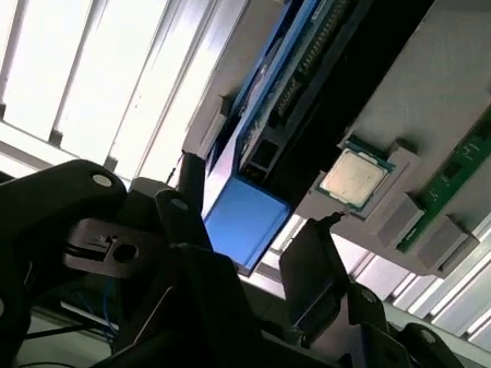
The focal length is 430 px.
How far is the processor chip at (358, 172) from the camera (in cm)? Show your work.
Actual size: about 3.3 cm
Endpoints: (339, 200), (369, 156)
Apparent size = sqrt((369 - 339)^2 + (200 - 156)^2) = 53 px
Distance = focal length * actual size / apparent size = 430 * 3.3 / 53 = 26.8 cm
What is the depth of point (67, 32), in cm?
25.5
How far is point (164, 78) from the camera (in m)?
0.266
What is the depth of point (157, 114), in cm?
27.7
